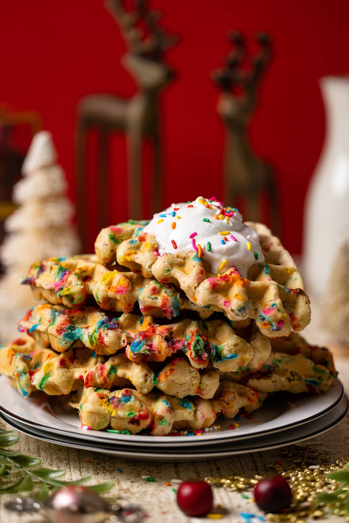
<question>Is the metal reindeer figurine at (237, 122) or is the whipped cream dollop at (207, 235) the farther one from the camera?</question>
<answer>The metal reindeer figurine.</answer>
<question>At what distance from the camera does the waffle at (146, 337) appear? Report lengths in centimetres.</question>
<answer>Roughly 49.4cm.</answer>
